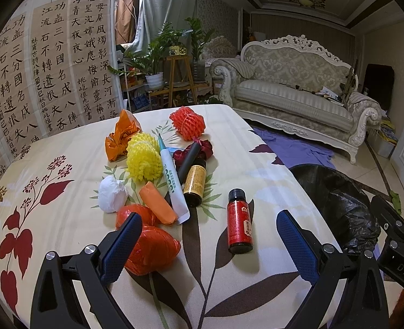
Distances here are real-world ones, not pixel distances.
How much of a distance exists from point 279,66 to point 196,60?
112.8 cm

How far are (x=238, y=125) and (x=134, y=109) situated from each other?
139.6 centimetres

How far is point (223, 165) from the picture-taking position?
246mm

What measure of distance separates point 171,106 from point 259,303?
147.1 cm

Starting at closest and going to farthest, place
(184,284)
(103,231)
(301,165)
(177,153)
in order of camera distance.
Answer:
(184,284), (103,231), (177,153), (301,165)

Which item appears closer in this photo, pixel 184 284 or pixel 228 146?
pixel 184 284

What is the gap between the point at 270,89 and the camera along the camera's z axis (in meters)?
1.396

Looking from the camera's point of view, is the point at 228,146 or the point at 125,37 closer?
the point at 228,146

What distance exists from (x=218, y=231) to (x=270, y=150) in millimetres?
180

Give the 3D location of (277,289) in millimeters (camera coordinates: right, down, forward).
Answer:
(66, 113, 106)

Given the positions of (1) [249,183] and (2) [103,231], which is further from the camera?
(1) [249,183]

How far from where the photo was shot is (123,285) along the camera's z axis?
0.111 meters

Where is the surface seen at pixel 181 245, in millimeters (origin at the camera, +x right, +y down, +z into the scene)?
(-21, 80, 151)

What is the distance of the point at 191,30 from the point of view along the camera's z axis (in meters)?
1.021

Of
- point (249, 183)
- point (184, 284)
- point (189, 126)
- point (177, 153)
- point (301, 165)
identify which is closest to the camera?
point (184, 284)

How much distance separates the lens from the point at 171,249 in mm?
120

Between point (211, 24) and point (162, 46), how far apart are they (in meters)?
2.698

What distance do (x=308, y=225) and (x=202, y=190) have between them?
13.6 centimetres

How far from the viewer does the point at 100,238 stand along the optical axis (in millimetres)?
150

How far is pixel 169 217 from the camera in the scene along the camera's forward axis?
0.519 feet

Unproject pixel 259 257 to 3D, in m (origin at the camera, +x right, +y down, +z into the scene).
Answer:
(0.054, 0.090, 0.135)

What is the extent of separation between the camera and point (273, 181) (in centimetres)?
21.5

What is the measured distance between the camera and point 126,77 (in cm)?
117.8
